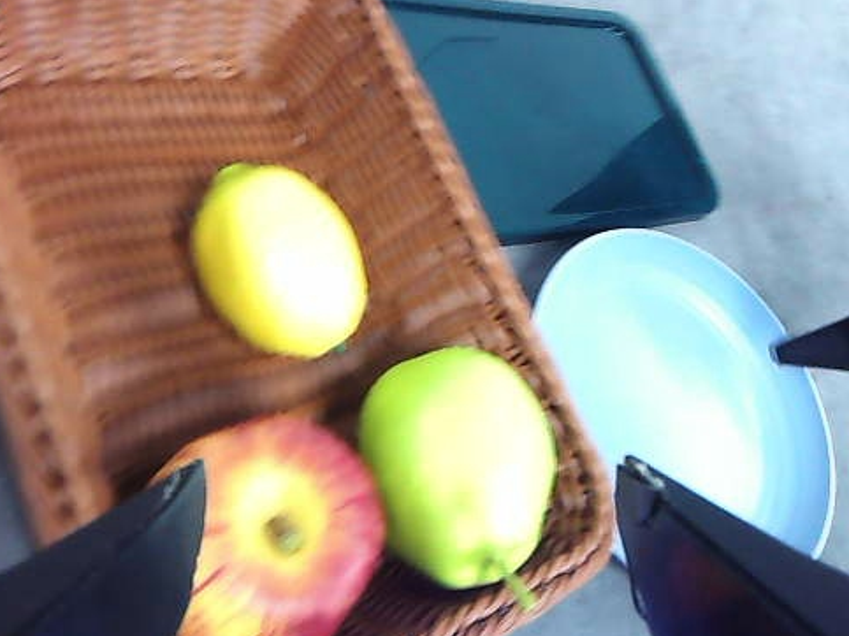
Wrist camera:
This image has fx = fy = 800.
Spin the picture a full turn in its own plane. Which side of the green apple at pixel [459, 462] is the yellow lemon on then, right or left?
left

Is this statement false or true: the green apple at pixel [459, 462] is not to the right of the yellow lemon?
false

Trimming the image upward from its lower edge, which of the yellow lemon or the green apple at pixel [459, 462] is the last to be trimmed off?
the yellow lemon

